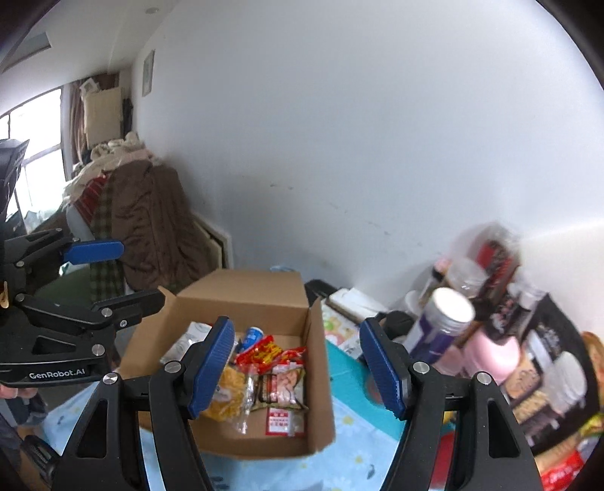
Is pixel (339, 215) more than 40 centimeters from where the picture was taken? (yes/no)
yes
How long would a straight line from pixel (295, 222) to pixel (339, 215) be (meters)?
0.144 meters
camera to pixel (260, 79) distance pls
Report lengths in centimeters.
50.1 centimeters
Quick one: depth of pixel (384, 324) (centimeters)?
36.2 centimeters
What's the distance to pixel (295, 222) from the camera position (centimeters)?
61.5 centimeters
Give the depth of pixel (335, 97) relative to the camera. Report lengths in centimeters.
39.7 centimeters
